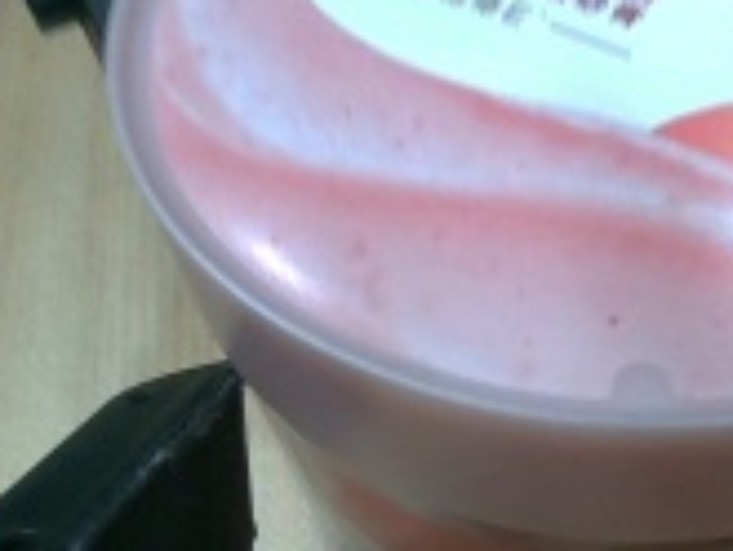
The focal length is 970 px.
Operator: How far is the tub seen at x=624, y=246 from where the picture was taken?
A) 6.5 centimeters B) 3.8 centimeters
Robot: A)
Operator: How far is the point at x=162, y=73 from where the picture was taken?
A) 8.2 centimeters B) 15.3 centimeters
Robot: A)
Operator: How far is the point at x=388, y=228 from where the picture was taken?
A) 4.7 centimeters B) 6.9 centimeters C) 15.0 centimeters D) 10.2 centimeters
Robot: B)
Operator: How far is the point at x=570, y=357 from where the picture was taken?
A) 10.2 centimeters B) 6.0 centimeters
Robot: B)
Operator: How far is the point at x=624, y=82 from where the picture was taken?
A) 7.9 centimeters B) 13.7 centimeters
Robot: A)
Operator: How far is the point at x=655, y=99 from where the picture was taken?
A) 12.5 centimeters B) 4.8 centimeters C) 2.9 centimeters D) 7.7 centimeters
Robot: D)
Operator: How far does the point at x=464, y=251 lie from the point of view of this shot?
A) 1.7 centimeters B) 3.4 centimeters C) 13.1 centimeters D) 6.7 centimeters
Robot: D)
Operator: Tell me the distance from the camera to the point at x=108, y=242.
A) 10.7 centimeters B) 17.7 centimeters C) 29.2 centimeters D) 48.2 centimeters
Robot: B)
